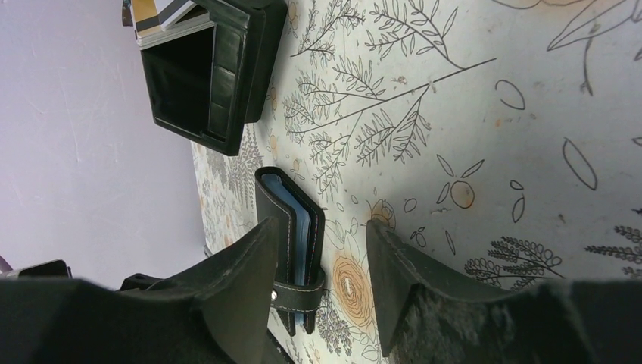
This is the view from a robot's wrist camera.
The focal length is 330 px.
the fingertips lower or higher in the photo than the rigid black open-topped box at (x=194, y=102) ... Lower
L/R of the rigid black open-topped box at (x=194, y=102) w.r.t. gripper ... Left
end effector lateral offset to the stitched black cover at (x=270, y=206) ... Left: 0.034m
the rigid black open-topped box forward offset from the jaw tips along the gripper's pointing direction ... 0.142m
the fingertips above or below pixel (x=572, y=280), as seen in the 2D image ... Above
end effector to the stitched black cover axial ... 0.044m
